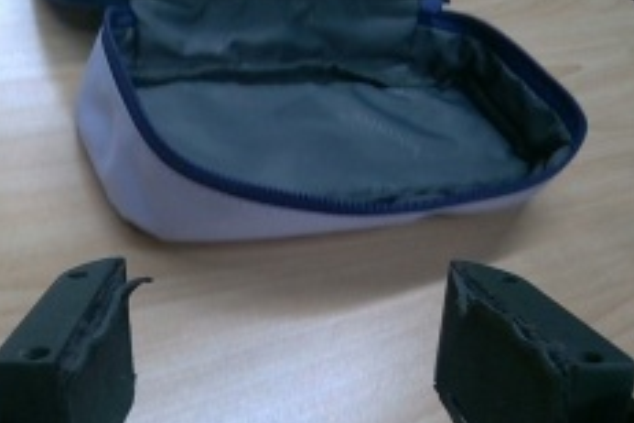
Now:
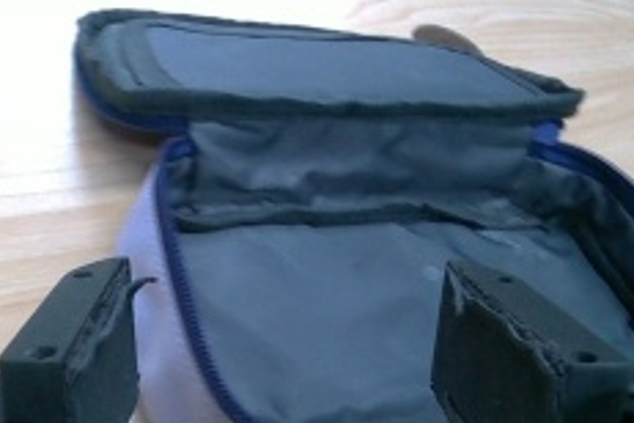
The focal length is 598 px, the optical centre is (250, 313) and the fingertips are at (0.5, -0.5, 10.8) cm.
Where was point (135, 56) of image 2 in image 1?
out of view
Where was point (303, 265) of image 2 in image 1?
[233, 109]
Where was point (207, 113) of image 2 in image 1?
out of view
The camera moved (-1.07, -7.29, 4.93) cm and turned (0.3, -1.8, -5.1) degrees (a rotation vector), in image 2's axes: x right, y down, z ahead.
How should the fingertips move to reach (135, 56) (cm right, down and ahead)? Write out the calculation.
Match in image 1: out of view, so can't triangulate
Depth by eye ≈ 22.3 cm
Right of the camera = (x − centre x) × depth / focal length = (135 − 250) × 22.3 / 598 = -4.3 cm
Down from the camera = (y − centre y) × depth / focal length = (56 − 313) × 22.3 / 598 = -9.6 cm
From the fingertips = (right, down, depth) − fingertips = (-4.3, -9.6, 22.3) − (0.5, -0.5, 10.8) = (-4.8, -9.1, 11.5) cm
Between the fingers? no
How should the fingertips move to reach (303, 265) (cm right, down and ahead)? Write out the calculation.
Match in image 1: (233, 109)
Lens distortion: small
Corrected for the turn = (233, 109) rotated by (-0.3, 1.8, 5.1) degrees = (270, 113)
Disparity in y = 113 − 265 = -152 px
Pixels from centre = 113 − 313 = -200 px
Depth = (focal length × move down − pixels from centre × move ahead) / disparity = (598 × (-7.29) − (-200) × 4.93) / (-152) = (-4359.42 − (-986)) / (-152) = -3373.42 / (-152) = 22.2 cm
Right of the camera = (x − centre x) × depth / focal length = (303 − 250) × 22.2 / 598 = 2.0 cm
Down from the camera = (y − centre y) × depth / focal length = (265 − 313) × 22.2 / 598 = -1.8 cm
From the fingertips = (right, down, depth) − fingertips = (2.0, -1.8, 22.2) − (0.5, -0.5, 10.8) = (1.5, -1.3, 11.4) cm
Between the fingers? no
